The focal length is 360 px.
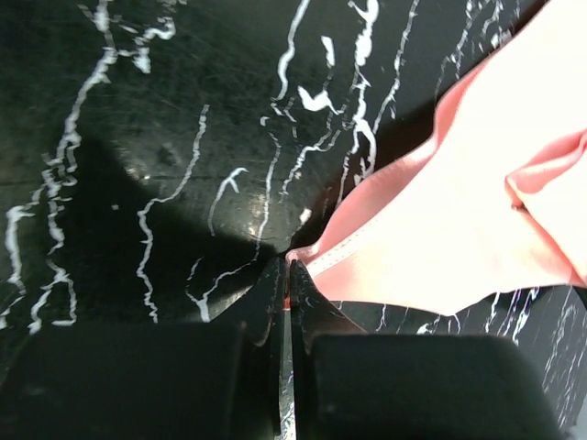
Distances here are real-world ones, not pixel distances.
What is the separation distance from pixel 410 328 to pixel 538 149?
0.171m

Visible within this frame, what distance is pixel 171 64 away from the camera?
0.366ft

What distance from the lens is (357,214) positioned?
0.565ft

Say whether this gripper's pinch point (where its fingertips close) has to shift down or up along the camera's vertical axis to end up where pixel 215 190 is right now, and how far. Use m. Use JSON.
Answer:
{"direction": "up", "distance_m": 0.031}

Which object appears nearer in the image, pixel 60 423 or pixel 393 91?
pixel 60 423

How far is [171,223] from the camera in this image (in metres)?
0.123

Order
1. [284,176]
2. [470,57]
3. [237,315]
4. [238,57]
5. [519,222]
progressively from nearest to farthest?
[237,315] < [238,57] < [284,176] < [470,57] < [519,222]

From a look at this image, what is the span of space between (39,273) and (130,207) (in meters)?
0.031

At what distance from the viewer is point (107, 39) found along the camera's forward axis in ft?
0.329

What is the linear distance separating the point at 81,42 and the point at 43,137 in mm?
28

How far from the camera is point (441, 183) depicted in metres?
0.209

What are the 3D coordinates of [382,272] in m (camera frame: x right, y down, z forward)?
(0.050, 0.028, 0.202)

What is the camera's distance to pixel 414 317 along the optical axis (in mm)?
228

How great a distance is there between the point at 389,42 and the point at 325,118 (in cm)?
5.0

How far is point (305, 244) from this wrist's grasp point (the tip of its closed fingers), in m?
0.017

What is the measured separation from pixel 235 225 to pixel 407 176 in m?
0.095

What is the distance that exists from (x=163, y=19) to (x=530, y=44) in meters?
0.229

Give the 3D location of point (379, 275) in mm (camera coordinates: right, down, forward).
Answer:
(47, 29, 200)

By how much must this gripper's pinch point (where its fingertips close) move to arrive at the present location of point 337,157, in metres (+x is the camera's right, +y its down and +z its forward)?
(0.021, -0.049, 0.011)

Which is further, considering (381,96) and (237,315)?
(381,96)

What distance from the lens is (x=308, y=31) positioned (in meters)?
0.137

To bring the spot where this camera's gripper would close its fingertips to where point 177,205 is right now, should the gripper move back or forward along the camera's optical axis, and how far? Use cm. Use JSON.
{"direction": "back", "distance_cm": 2.6}

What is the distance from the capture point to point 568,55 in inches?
10.26

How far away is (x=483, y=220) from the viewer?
0.245 m

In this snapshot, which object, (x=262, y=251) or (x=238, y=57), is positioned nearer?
(x=238, y=57)

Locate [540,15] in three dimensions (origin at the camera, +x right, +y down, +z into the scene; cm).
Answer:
(15.5, -13.2, 22.4)

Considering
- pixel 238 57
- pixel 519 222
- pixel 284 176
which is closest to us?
pixel 238 57
